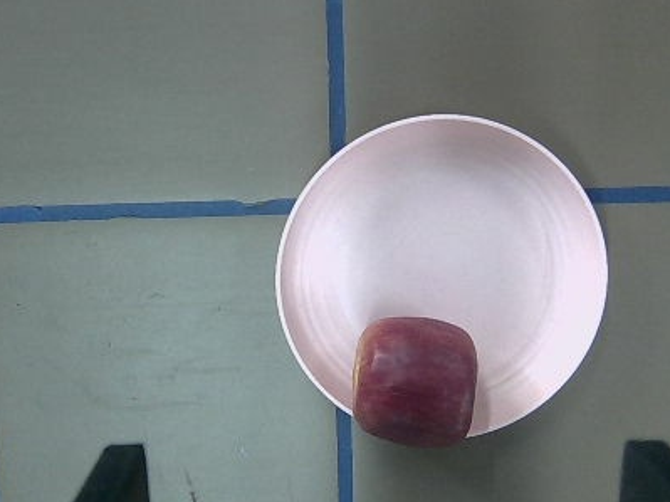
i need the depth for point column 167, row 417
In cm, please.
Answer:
50.8 centimetres
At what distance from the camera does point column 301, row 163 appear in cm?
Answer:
48.2 centimetres
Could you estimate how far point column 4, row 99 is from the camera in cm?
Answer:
47.6 centimetres
